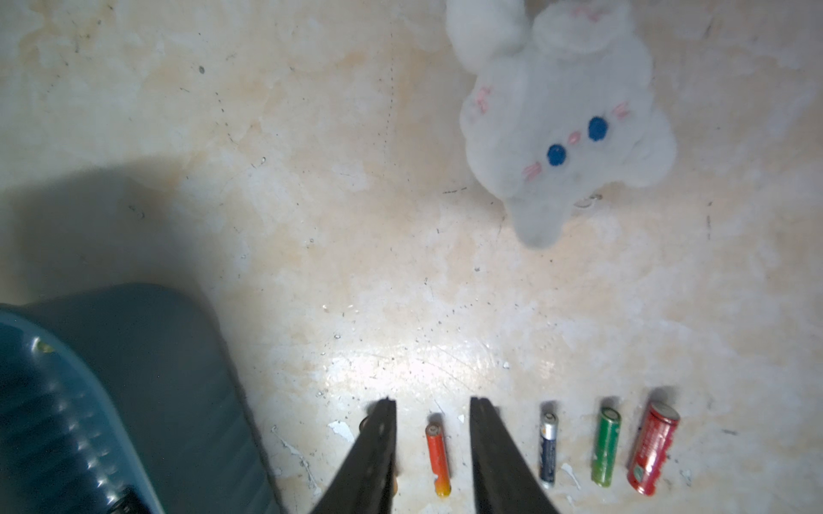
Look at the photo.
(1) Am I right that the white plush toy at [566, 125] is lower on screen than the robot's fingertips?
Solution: no
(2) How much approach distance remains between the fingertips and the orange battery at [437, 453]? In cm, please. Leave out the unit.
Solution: 4.3
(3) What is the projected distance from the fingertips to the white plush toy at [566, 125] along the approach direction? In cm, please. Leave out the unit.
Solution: 4.9
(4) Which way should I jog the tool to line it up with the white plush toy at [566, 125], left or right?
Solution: right
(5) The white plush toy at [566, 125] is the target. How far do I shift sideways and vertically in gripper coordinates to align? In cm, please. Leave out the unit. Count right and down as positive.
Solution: (4.7, -8.0)
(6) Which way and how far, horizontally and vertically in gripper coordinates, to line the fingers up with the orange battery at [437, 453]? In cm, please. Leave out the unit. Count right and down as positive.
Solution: (0.6, 8.9)
